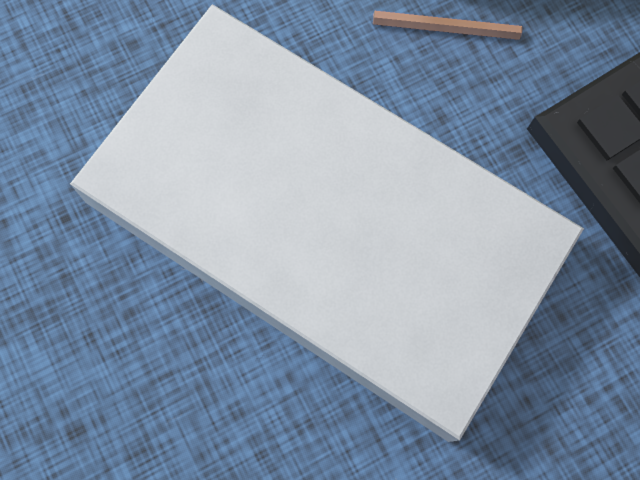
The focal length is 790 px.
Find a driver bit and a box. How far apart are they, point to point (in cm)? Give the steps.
Driver bit: at (447, 25), depth: about 28.1 cm
Box: at (331, 220), depth: about 24.4 cm
Gap in the image plane: about 8.1 cm
Depth gap = 28.1 - 24.4 = 3.7 cm
Total distance = sqrt(gap in the image plane^2 + depth gap^2) = sqrt(8.1^2 + 3.7^2) = 8.9 cm
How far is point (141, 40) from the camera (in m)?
0.281
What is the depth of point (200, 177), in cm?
24.7
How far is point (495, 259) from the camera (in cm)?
24.2
